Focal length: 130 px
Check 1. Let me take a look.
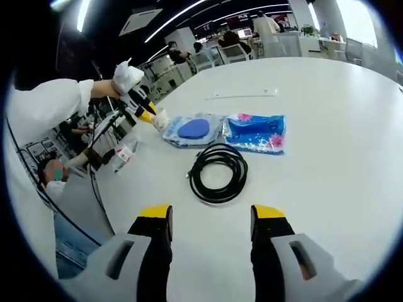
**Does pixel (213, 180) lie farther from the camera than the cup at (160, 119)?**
No

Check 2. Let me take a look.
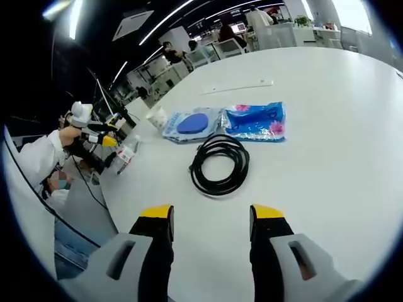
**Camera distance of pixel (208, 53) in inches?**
98.3 inches

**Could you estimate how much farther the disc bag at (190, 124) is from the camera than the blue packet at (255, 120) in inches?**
4.5 inches

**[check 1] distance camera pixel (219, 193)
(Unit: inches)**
8.3 inches

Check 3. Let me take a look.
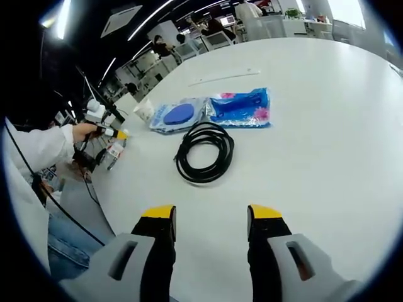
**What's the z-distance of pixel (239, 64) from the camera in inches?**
17.5 inches

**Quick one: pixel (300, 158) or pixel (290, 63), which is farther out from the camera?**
Pixel (290, 63)

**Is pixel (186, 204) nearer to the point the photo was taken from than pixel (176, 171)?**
Yes

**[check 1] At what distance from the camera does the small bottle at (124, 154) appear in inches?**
16.7 inches

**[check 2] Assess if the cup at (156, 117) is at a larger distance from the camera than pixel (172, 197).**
Yes

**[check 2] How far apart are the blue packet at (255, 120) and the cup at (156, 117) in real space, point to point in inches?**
12.0 inches

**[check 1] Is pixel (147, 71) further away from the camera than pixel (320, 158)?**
Yes

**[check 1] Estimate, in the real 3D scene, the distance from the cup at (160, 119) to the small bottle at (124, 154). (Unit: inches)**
7.7 inches

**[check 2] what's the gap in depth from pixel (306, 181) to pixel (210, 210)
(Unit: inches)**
1.8 inches

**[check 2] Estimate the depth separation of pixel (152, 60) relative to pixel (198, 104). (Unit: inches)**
145.5 inches

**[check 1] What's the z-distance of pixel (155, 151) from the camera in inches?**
16.0 inches

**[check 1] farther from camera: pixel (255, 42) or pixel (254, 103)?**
Pixel (255, 42)

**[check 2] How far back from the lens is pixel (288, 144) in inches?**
8.0 inches

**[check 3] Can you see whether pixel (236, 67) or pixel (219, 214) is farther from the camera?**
Pixel (236, 67)

